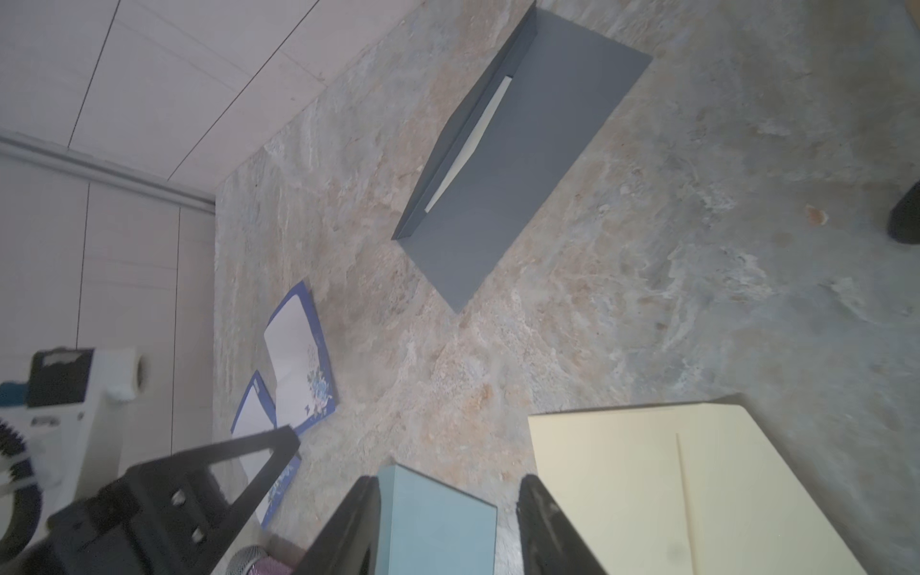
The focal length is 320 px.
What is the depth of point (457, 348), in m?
0.296
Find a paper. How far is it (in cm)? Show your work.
Position in the image: (295, 344)
Edges: (288, 293), (308, 427)
Size in the image = √((308 − 288)² + (427 − 293)²) = 135 px
Real size ≈ 17.5 cm
Depth = focal length × real size / size in the image = 320 × 17.5 / 135 = 41.5 cm
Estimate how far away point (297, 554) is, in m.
0.410
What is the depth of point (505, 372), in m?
0.268
